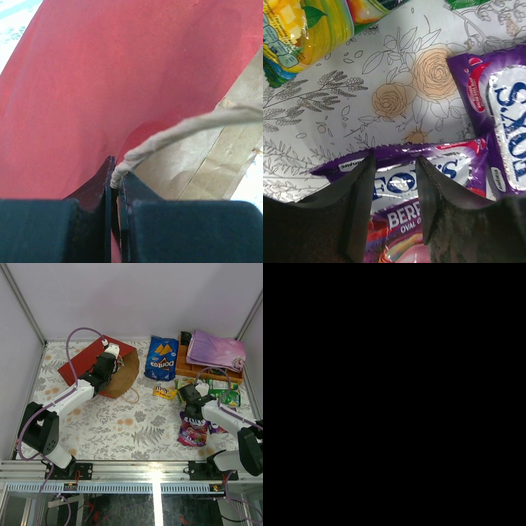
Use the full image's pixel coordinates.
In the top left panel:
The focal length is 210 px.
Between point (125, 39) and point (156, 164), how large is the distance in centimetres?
16.6

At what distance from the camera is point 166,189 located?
0.285m

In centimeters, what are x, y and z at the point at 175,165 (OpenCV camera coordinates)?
(5.9, 4.6, 28.6)

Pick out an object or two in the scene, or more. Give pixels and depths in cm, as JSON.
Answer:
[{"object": "paper bag", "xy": [108, 82], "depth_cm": 20.0}]

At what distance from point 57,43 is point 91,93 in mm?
68

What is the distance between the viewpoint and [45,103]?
0.216 meters

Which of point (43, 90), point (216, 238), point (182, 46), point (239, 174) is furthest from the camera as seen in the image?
point (239, 174)

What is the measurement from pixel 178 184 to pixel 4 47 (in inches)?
16.52

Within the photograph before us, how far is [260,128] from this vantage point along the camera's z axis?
262 millimetres

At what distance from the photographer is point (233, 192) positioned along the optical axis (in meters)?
0.261

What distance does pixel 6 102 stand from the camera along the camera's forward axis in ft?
0.764

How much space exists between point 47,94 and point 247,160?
24.3cm

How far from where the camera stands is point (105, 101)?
0.199m

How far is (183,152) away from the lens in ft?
0.936

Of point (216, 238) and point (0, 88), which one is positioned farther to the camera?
point (0, 88)

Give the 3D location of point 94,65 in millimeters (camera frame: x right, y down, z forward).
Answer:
(-37, -64, 206)

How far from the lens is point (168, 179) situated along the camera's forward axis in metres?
0.286

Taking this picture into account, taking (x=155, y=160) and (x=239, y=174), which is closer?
(x=239, y=174)
